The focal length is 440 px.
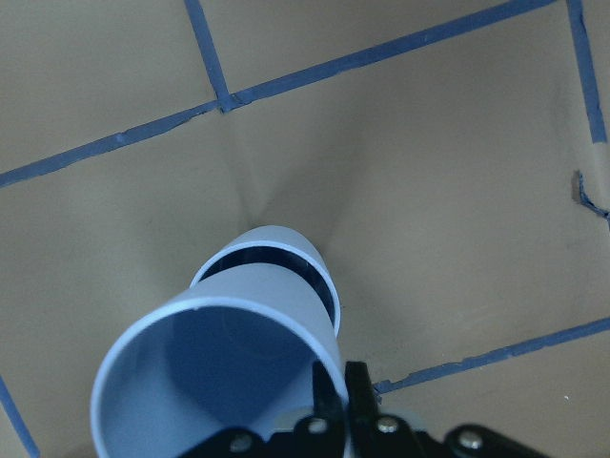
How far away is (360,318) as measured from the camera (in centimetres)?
33.1

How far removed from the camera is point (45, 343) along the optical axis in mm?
338

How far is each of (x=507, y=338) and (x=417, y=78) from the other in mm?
202

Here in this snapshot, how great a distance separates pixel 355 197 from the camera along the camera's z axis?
313 millimetres

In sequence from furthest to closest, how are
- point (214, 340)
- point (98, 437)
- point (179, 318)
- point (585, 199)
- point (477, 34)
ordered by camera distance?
point (585, 199), point (477, 34), point (214, 340), point (179, 318), point (98, 437)

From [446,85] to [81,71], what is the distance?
24.8 cm

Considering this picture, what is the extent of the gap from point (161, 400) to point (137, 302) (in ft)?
0.59

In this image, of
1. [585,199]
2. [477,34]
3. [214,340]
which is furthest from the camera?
[585,199]

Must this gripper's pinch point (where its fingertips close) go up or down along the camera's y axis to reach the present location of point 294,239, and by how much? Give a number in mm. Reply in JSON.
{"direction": "up", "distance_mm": 52}

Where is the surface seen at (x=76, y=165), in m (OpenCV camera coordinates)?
(-0.166, -0.043, 0.311)

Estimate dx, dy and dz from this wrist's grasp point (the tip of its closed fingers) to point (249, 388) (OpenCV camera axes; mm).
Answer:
(-40, 16, 46)

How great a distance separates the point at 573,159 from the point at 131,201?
1.029ft

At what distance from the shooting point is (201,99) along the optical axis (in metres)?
0.30

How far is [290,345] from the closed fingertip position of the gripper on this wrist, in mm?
81

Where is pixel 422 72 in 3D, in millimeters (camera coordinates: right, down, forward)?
(75, -103, 297)

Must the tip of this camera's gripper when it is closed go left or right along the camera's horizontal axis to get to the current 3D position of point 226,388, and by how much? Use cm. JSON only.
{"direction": "left", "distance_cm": 4.9}

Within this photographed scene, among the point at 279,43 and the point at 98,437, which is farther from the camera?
the point at 279,43

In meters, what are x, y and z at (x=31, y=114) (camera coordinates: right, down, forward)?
(-0.194, -0.077, 0.305)

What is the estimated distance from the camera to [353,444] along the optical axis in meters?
0.12

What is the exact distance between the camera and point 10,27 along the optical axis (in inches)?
11.57

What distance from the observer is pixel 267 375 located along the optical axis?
0.22 metres

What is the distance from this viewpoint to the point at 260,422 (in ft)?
0.60

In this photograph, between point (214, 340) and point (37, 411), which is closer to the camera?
point (214, 340)

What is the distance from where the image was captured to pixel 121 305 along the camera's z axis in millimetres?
331

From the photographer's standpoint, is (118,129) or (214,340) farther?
(118,129)

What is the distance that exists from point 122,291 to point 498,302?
0.28m

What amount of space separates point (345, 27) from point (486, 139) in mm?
123
